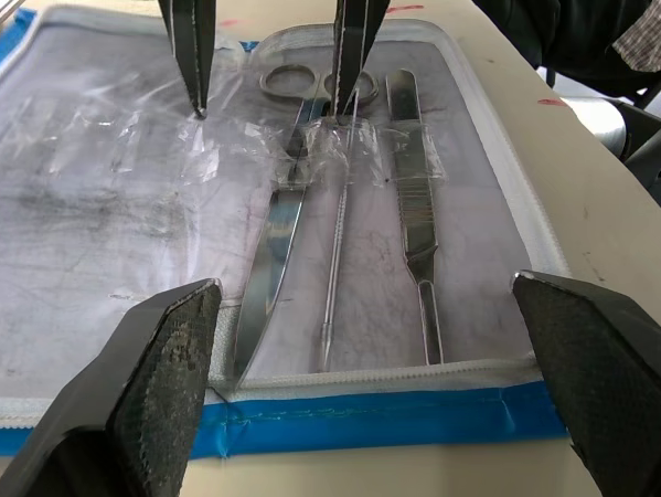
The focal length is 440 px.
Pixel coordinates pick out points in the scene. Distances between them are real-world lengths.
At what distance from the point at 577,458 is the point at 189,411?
7.1 centimetres

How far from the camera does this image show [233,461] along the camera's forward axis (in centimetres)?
8.2

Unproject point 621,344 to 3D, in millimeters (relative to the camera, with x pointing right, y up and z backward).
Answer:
(45, -15, -66)

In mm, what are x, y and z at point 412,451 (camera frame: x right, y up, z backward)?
(15, -38, -81)

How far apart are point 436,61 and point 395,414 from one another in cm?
13.4

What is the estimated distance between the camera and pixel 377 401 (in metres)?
0.09

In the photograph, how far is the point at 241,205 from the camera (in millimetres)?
118

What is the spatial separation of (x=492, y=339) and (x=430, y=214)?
1.46 inches

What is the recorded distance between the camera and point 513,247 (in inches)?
4.25

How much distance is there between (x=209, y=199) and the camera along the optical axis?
119mm

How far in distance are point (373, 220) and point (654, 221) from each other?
0.08 meters

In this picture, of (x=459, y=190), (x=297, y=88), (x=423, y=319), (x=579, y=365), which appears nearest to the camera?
(x=579, y=365)

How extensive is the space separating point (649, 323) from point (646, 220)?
2.62 inches

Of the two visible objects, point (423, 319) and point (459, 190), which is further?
point (459, 190)

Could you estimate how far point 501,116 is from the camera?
15.0cm

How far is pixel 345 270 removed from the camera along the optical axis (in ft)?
0.34

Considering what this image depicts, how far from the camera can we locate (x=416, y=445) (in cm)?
8.1

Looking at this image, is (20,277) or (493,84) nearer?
(20,277)

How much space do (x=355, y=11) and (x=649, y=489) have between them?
0.411 ft

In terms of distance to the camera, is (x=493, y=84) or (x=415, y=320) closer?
(x=415, y=320)

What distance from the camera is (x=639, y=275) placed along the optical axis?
4.26 inches

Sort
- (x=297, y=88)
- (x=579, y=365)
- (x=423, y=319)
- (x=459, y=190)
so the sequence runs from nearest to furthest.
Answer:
(x=579, y=365), (x=423, y=319), (x=459, y=190), (x=297, y=88)

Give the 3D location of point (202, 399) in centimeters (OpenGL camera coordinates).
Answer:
(-2.3, -2.7, -7.8)
